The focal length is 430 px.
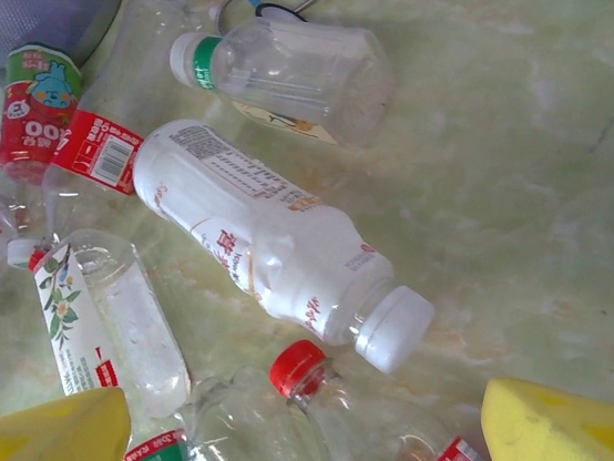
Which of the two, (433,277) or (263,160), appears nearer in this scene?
(433,277)

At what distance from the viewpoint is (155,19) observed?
413 mm

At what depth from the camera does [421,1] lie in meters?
0.293

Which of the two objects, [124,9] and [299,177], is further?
[124,9]

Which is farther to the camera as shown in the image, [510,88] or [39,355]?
[39,355]

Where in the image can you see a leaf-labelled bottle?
(105, 323)

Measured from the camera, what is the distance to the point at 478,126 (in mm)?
253

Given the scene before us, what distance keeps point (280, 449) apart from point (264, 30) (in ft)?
0.830

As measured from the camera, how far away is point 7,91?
0.372 metres

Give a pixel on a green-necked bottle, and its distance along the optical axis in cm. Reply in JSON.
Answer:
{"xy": [294, 73], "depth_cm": 25.6}

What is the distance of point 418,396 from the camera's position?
0.744ft

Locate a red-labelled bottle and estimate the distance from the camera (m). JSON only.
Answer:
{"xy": [38, 106], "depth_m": 0.365}

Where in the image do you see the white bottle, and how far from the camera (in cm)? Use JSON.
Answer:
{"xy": [259, 228], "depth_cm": 21.9}

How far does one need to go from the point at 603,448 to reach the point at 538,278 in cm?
17.2

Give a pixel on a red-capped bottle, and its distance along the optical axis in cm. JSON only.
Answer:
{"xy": [297, 369], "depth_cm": 21.3}

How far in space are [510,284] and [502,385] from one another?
0.153 metres

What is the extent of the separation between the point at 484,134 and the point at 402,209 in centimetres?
6.3

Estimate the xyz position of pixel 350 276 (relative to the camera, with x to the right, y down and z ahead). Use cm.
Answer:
(2.0, 2.1, 20.2)

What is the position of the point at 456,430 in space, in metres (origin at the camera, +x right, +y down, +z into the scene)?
(0.075, 0.100, 0.215)

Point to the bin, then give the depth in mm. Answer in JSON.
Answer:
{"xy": [29, 1], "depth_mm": 376}

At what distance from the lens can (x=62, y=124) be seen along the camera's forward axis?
373 mm

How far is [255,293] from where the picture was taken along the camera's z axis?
0.222 meters

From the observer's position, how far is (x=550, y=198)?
22.7 centimetres
